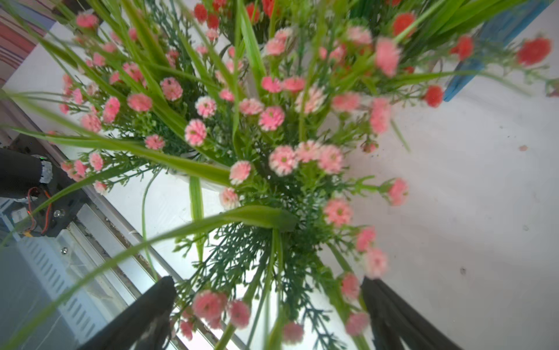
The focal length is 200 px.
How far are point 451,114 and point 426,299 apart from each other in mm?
193

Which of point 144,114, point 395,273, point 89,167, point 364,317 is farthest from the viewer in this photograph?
point 395,273

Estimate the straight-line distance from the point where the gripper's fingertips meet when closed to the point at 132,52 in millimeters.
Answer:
131

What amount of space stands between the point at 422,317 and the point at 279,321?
0.063 meters

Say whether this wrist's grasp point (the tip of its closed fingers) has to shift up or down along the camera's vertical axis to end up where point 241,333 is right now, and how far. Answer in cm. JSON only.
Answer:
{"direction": "down", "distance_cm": 10.9}

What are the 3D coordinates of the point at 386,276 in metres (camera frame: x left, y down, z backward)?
(-0.118, 0.098, -0.202)

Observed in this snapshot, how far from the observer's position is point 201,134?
8.4 cm

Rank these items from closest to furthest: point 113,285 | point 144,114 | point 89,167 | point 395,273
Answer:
point 144,114 < point 89,167 < point 395,273 < point 113,285

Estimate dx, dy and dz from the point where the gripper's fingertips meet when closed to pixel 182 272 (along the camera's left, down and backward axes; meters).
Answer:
(0.111, 0.060, -0.143)

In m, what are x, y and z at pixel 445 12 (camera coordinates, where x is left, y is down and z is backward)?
(-0.093, -0.081, -0.105)

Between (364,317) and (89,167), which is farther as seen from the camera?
(89,167)

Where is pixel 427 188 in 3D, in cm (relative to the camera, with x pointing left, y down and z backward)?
(-17.1, 1.4, -21.6)

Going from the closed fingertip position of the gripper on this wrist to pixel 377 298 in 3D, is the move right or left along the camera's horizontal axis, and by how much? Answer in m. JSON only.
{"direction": "right", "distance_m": 0.044}

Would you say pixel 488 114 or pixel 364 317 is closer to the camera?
pixel 364 317

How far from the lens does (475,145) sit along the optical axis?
8.55 inches

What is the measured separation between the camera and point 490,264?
19.0 cm

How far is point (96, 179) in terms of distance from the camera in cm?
12.7

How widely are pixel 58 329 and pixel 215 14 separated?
0.382m

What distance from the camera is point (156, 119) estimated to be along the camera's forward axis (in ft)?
0.371

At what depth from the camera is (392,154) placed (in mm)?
231

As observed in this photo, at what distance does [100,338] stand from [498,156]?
1.113ft

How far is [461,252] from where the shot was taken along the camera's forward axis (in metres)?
0.196

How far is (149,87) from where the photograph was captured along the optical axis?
0.105m

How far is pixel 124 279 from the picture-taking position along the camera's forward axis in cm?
24.9

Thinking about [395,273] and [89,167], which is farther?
[395,273]

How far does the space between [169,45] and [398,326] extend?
0.173 meters

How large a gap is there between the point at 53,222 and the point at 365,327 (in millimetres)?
394
